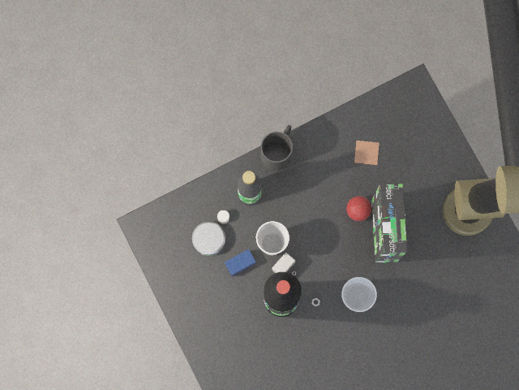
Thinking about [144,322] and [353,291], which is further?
[144,322]

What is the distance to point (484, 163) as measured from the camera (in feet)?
11.955

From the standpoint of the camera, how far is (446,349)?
2900 mm

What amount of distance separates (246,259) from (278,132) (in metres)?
0.330

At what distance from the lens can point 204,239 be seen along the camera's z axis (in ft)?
9.572

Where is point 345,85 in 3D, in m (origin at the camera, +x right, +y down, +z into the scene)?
(0.275, -0.351, 3.692)

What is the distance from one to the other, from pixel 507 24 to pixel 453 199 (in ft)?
2.201

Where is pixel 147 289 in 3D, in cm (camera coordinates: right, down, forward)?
(-35.0, 29.4, 357.4)

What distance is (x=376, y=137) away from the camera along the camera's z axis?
3000mm

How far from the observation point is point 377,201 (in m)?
2.827

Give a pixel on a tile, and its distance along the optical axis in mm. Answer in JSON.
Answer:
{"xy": [366, 153], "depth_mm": 2991}

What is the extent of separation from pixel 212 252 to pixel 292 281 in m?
0.316

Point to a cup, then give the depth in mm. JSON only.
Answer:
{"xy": [358, 294], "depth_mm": 2922}

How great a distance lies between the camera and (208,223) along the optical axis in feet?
9.596

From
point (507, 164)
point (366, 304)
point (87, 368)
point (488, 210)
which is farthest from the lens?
point (87, 368)

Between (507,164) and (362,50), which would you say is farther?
(362,50)

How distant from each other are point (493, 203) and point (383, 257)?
43.1 centimetres

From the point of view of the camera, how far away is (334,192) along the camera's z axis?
2.974 meters

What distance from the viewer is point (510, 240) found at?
9.677 ft
